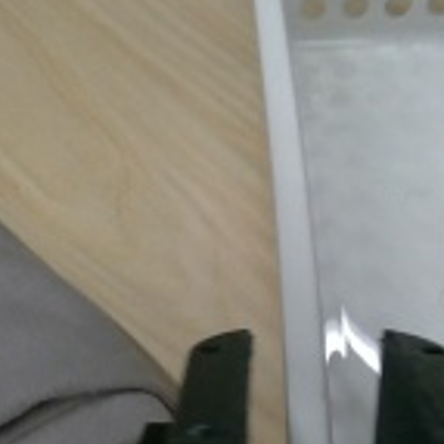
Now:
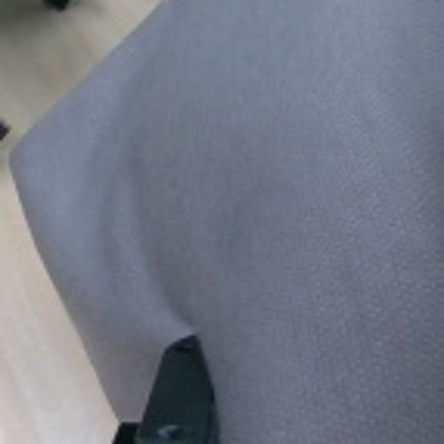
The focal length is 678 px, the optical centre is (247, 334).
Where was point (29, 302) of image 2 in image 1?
out of view
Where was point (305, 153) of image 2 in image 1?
out of view
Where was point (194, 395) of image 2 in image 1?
on the gripper
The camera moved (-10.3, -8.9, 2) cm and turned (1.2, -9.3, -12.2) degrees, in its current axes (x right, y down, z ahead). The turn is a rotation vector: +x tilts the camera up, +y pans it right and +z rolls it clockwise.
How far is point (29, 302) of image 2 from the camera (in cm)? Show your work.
Same point in image 1: out of view, so can't triangulate
Estimated depth ≈ 23.5 cm
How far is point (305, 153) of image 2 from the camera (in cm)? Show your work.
Same point in image 1: out of view, so can't triangulate
Estimated depth ≈ 7.7 cm
